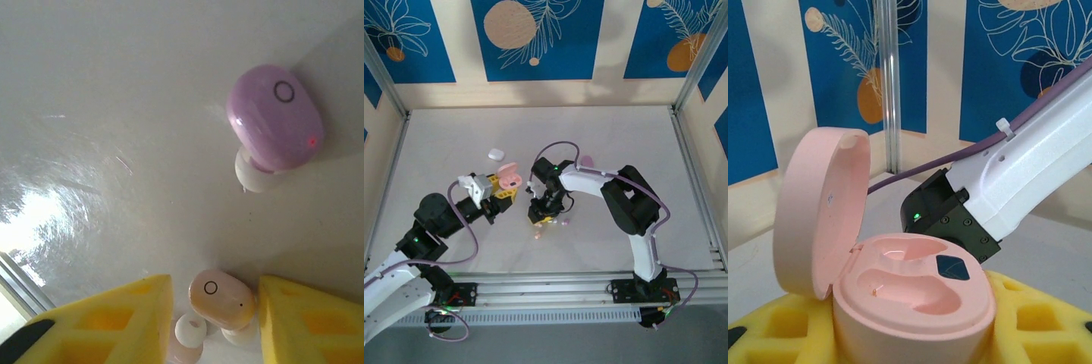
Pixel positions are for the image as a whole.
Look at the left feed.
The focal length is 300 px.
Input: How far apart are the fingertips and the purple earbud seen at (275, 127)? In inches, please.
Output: 2 inches
